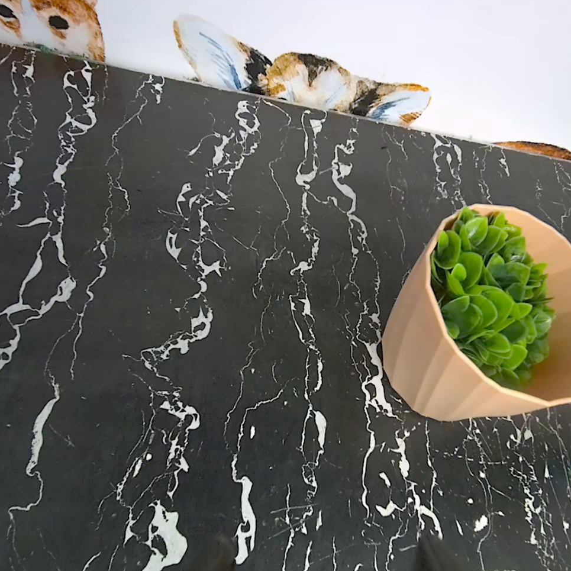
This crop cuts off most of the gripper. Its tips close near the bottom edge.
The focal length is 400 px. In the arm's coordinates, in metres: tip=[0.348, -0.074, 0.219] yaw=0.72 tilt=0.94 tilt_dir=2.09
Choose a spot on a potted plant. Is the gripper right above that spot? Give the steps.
Potted plant: pixel (460, 374)
Spot straight below the gripper: (251, 543)
Offset right in the picture ~ 0.105 m
Offset up in the picture ~ 0.085 m
Picture right, in the arm's axes = (cos(yaw), sin(yaw)) = (cos(0.72), sin(0.72)) = (0.752, 0.659)
Picture up, in the arm's axes = (-sin(yaw), cos(yaw)) = (-0.659, 0.752)
Move = offset right * picture right + offset up * picture up = 0.105 * (0.752, 0.659) + 0.085 * (-0.659, 0.752) = (0.023, 0.133) m
Goal = tip + move = (0.348, -0.074) + (0.023, 0.133) = (0.371, 0.059) m
Distance to move = sqrt(0.023**2 + 0.133**2) = 0.135 m
Lined up (within 0.02 m)? 0.135 >= 0.02, so no
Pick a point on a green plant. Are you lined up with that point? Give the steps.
Green plant: pixel (488, 280)
Spot straight below the gripper: (251, 543)
Offset right in the picture ~ 0.119 m
Offset up in the picture ~ 0.135 m
Picture right, in the arm's axes = (cos(yaw), sin(yaw)) = (cos(0.72), sin(0.72)) = (0.752, 0.659)
Picture up, in the arm's axes = (-sin(yaw), cos(yaw)) = (-0.659, 0.752)
Move = offset right * picture right + offset up * picture up = 0.119 * (0.752, 0.659) + 0.135 * (-0.659, 0.752) = (0.001, 0.180) m
Goal = tip + move = (0.348, -0.074) + (0.001, 0.180) = (0.349, 0.106) m
Distance to move = sqrt(0.001**2 + 0.180**2) = 0.180 m
Lined up (within 0.02 m)? 0.180 >= 0.02, so no
